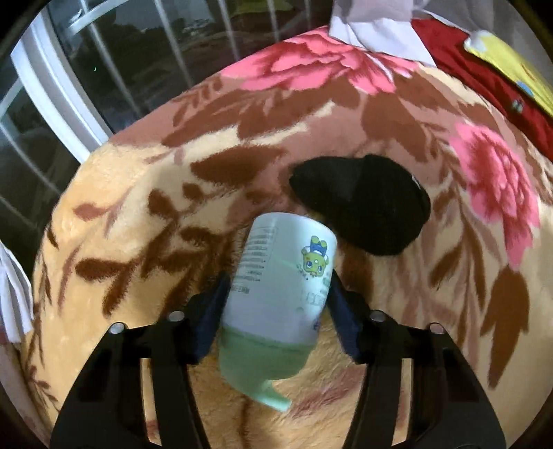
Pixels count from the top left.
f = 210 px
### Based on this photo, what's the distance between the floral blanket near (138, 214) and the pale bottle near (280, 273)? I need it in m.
0.135 metres

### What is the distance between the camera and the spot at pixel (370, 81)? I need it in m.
0.205 metres

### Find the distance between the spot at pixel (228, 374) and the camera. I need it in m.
0.079 metres

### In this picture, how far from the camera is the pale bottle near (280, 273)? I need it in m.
0.085 metres

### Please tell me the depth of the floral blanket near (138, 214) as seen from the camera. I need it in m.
0.148 metres

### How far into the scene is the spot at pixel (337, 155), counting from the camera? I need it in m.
0.161 metres

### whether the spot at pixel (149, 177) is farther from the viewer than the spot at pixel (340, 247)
yes

